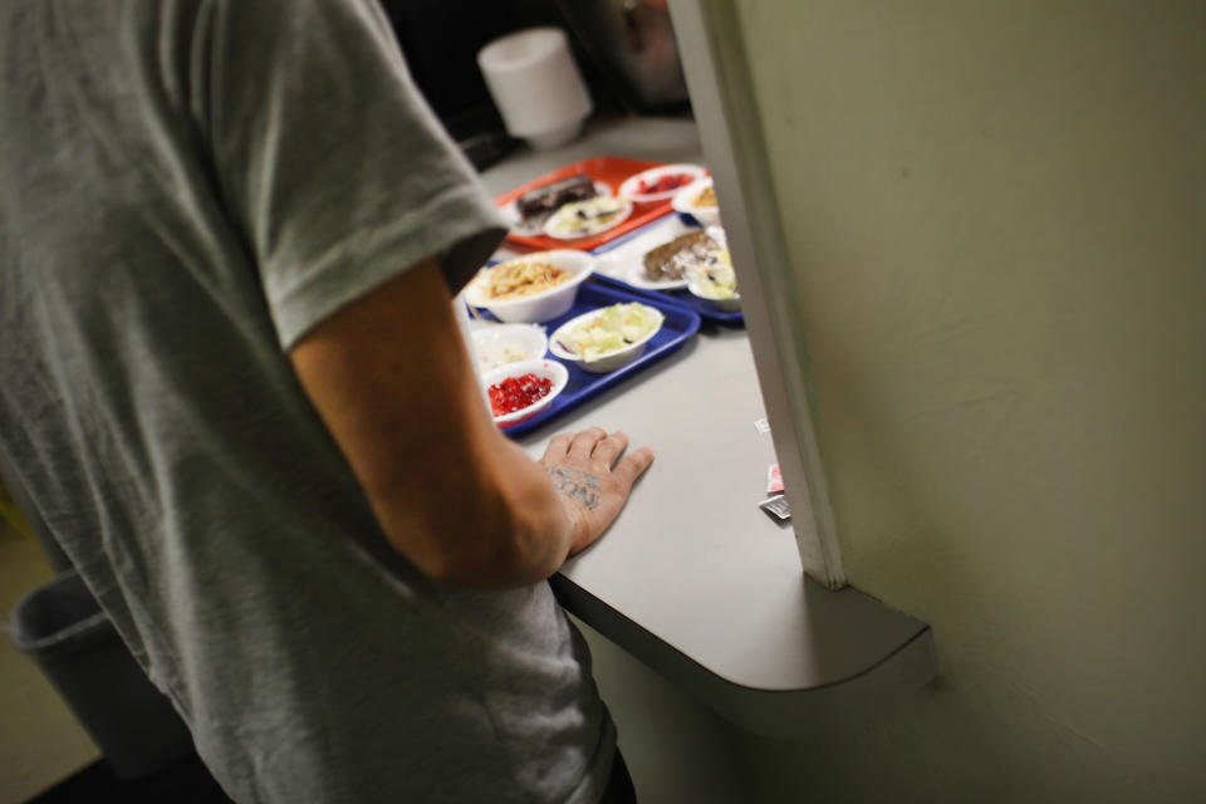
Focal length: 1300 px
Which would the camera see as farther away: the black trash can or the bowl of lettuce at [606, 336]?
the black trash can
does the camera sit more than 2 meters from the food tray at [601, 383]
no
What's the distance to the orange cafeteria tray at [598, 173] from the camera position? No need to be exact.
2.0 meters
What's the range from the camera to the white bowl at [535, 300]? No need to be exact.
1.5 meters
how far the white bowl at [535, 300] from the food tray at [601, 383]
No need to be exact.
0.2 meters
